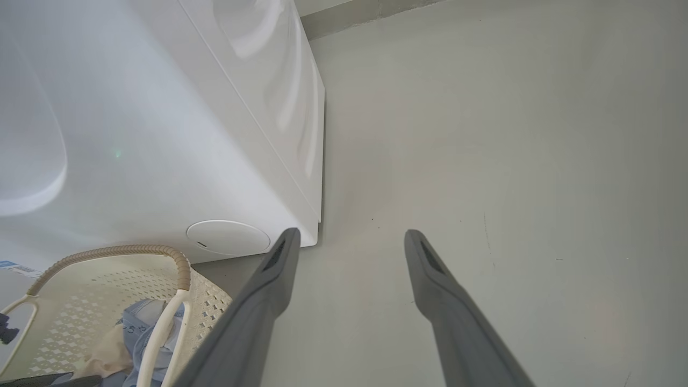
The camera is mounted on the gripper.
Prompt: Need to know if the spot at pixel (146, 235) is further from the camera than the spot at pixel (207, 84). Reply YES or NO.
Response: YES

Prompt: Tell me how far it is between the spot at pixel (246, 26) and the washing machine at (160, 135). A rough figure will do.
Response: Approx. 150 millimetres

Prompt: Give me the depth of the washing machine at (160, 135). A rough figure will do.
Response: Approx. 209 millimetres

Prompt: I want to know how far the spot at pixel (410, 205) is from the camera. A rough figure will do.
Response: Approx. 396 millimetres

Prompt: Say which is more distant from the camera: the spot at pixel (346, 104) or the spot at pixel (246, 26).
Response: The spot at pixel (346, 104)

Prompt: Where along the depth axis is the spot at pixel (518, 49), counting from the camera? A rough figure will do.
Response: Approx. 541 millimetres

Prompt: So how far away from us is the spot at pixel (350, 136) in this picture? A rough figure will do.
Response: Approx. 525 millimetres

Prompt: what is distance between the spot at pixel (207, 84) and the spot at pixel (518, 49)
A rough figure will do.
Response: Approx. 622 millimetres

